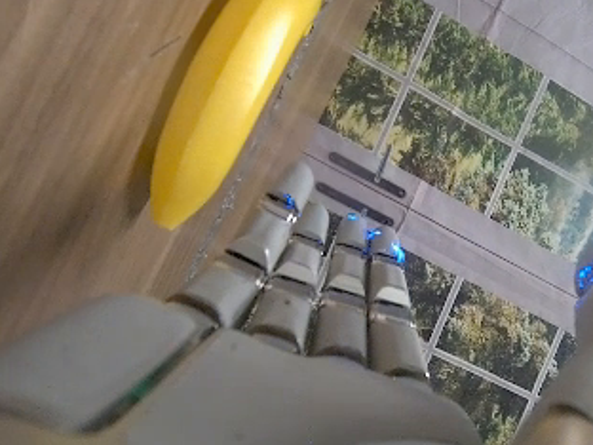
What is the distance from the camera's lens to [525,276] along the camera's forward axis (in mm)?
611

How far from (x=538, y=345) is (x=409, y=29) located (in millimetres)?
503

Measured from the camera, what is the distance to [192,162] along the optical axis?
8.43 inches

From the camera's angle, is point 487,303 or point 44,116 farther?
point 487,303

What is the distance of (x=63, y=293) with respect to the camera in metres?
0.217

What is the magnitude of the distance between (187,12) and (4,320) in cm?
12.9

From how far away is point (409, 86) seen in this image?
25.13 inches

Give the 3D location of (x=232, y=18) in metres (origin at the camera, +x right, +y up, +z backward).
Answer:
(-0.025, 0.084, -0.214)

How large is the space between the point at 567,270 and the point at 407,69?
0.391 metres

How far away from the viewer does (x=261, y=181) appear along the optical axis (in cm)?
47.7

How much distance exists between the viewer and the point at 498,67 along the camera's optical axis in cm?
62.5

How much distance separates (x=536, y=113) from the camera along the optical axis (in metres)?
0.615

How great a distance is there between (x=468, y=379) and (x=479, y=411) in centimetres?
5.4

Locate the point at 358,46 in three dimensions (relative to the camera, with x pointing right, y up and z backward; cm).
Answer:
(9.7, 24.0, -64.9)

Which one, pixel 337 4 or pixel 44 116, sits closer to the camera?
pixel 44 116

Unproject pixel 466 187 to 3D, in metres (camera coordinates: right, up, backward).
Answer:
(0.264, 0.052, -0.625)

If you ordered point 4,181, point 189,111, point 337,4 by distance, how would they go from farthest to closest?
point 337,4, point 189,111, point 4,181

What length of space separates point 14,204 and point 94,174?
3.5cm

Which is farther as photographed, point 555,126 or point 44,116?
point 555,126

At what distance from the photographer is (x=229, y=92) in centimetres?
20.9

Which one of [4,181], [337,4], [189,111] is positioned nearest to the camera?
[4,181]

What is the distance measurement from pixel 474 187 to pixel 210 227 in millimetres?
423

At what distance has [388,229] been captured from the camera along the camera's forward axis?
0.631 meters
